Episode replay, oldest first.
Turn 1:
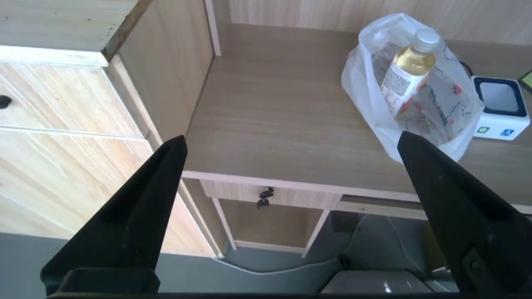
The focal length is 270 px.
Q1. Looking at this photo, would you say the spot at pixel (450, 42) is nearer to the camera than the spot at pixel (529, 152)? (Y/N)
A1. N

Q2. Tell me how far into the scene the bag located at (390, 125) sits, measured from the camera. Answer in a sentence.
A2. The bag located at (390, 125) has a depth from the camera of 44.0 centimetres.

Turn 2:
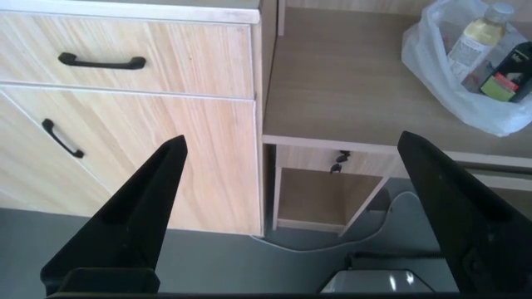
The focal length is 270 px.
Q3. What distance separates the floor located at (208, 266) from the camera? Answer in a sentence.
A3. The floor located at (208, 266) lies at roughly 104.5 centimetres from the camera.

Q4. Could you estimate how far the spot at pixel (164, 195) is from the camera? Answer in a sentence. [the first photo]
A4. Along the camera's viewing axis, the spot at pixel (164, 195) is 10.4 centimetres out.

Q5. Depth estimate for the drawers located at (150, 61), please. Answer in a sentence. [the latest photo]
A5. Measured from the camera, the drawers located at (150, 61) are 38.0 centimetres away.

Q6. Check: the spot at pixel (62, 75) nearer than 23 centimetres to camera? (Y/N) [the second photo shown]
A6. N

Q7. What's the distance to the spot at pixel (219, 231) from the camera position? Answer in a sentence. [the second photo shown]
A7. Looking through the camera, the spot at pixel (219, 231) is about 100.8 centimetres away.

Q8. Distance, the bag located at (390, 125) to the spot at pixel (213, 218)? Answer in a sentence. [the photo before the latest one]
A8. The segment joining the bag located at (390, 125) and the spot at pixel (213, 218) has a length of 53.4 centimetres.

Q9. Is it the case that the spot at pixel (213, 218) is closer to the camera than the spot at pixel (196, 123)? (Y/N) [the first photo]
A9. N

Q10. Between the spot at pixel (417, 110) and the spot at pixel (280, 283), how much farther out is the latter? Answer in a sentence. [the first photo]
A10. The distance from the camera to the spot at pixel (280, 283) exceeds that to the spot at pixel (417, 110) by 45.4 centimetres.

